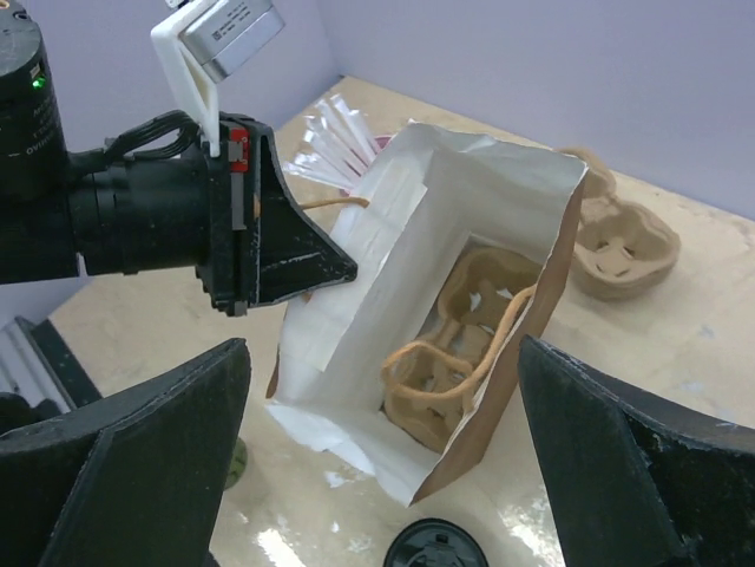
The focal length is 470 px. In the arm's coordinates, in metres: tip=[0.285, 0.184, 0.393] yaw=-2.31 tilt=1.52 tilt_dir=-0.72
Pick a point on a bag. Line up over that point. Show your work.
Bag: at (431, 223)
Going straight down, the gripper lands at: (462, 530)
Error right in the picture ~ 0.008 m (as if seen from straight overhead; perspective puts the point's pixel left of the landing spot)
Error up in the picture ~ 0.179 m
Picture right, in the arm's axes = (cos(yaw), sin(yaw)) = (cos(-2.31), sin(-2.31)) = (-0.674, -0.739)
Picture up, in the arm's axes = (-sin(yaw), cos(yaw)) = (0.739, -0.674)
Move = error right * picture right + error up * picture up = 0.008 * (-0.674, -0.739) + 0.179 * (0.739, -0.674) = (0.127, -0.127) m
New position = tip + move = (0.285, 0.184) + (0.127, -0.127) = (0.412, 0.057) m
Distance to move = sqrt(0.127**2 + (-0.127)**2) = 0.180 m
Already lined up (within 0.02 m)? 0.180 >= 0.02, so no
